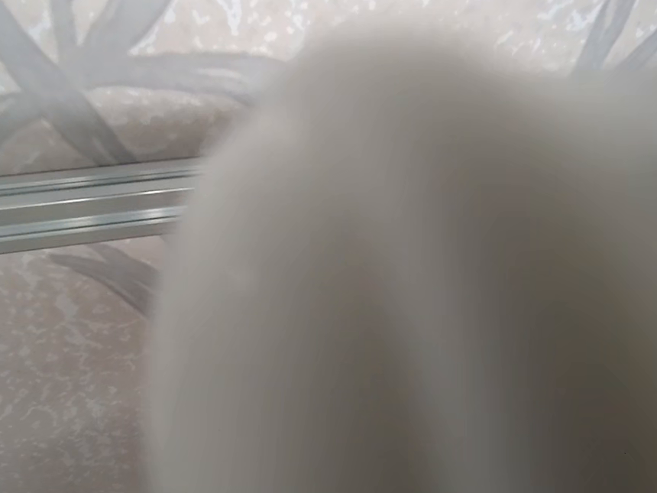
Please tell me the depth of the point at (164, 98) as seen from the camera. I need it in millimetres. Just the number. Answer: 296
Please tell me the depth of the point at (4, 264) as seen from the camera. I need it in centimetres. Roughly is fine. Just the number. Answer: 31
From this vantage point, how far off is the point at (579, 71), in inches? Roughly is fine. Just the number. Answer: 16
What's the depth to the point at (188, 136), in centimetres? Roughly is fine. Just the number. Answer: 31
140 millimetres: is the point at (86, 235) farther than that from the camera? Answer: yes
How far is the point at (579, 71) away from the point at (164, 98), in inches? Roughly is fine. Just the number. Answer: 11
